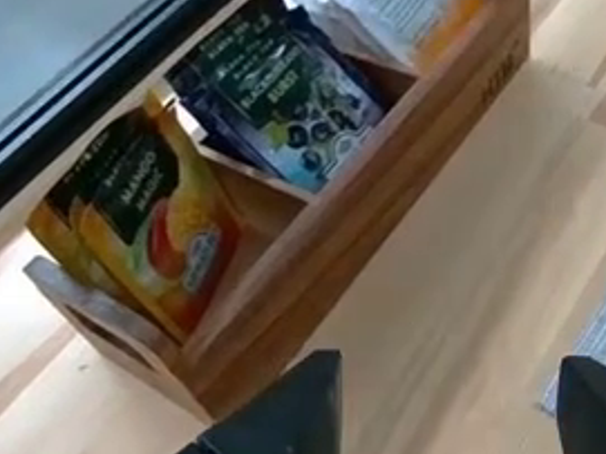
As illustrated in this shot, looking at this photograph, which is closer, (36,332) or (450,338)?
(450,338)

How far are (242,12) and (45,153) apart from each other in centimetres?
15.0

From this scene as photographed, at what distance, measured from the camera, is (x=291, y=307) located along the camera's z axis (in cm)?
28.1

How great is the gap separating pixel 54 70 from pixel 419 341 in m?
2.127

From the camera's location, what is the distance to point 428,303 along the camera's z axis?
291 mm

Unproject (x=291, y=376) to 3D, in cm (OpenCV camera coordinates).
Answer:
(-0.1, 2.0, 9.6)

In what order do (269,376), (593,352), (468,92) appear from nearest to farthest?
1. (593,352)
2. (269,376)
3. (468,92)

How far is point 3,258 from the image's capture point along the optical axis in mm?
370

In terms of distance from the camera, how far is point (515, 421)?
25.0 cm

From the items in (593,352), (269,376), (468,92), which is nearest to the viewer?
(593,352)

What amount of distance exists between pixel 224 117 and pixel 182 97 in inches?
0.84

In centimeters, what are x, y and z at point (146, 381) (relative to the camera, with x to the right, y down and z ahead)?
(-6.1, 6.2, 29.7)

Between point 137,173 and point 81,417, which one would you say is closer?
point 137,173

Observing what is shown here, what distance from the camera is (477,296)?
0.942ft

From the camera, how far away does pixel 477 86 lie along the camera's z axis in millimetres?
336

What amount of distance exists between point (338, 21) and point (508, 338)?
15.4cm

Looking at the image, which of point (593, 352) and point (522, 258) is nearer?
point (593, 352)

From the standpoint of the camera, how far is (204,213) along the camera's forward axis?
29.1 centimetres

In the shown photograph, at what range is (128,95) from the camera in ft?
1.401

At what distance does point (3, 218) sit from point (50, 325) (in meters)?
0.080

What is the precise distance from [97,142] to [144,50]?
0.178m

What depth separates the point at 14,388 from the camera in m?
0.319

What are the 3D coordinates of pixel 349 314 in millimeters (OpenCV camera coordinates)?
(20, 36, 298)
